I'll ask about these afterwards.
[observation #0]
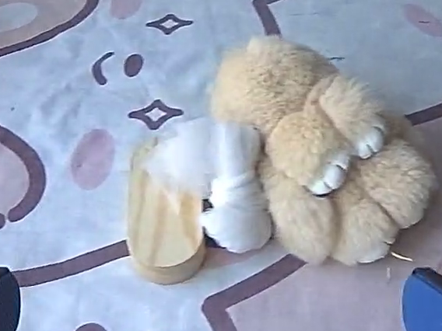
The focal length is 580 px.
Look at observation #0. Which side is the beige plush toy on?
right

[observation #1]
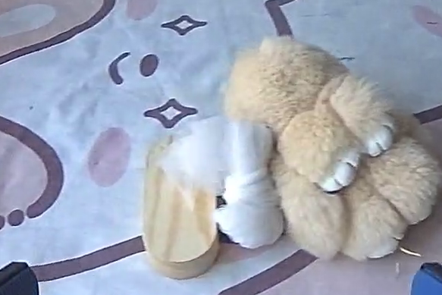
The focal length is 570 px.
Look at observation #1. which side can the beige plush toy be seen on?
right

